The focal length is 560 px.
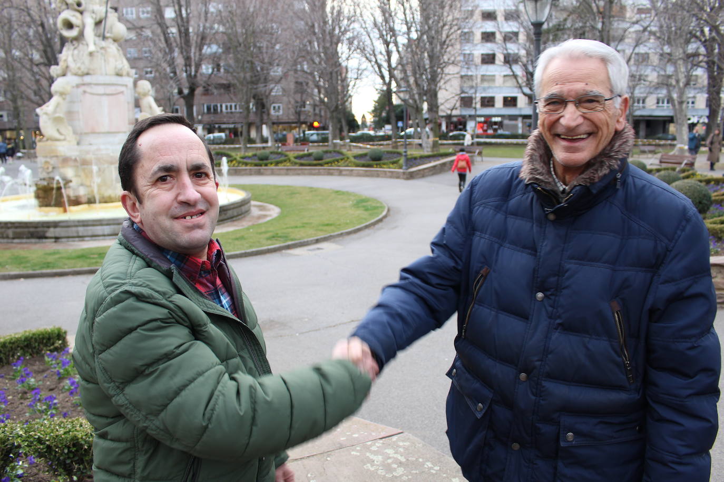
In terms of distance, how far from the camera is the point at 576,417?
1911 mm

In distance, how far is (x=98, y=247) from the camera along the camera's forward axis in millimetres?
12328

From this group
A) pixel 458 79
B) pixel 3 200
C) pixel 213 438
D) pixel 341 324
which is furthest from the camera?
pixel 458 79

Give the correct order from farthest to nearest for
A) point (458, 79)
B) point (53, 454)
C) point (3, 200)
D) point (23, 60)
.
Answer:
point (458, 79) > point (23, 60) > point (3, 200) > point (53, 454)

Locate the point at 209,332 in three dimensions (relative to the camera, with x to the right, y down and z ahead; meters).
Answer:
(-0.44, 0.26, 1.62)

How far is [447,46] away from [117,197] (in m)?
28.2

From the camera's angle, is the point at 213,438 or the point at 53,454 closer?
the point at 213,438

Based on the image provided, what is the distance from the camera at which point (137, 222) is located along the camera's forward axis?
6.15 ft

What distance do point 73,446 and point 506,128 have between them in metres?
75.3

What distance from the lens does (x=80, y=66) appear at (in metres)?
15.9

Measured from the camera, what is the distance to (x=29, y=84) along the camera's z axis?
59.2 m

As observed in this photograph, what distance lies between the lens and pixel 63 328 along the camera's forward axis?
7.44 metres

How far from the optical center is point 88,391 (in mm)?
1676

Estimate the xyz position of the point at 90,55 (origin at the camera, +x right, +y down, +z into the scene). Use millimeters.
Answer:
(-7683, -5264, 15898)

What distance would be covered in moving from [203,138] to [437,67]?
37.7 metres

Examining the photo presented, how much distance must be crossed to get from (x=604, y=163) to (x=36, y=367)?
5.19 meters

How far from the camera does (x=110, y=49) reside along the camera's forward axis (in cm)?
1617

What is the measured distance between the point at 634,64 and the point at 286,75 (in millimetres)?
28527

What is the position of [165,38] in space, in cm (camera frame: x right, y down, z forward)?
(-1455, -1502, 4159)

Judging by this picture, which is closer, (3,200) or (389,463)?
(389,463)

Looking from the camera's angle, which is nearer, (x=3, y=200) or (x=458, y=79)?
(x=3, y=200)

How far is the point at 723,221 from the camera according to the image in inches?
379

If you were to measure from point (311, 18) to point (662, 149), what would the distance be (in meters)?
27.0
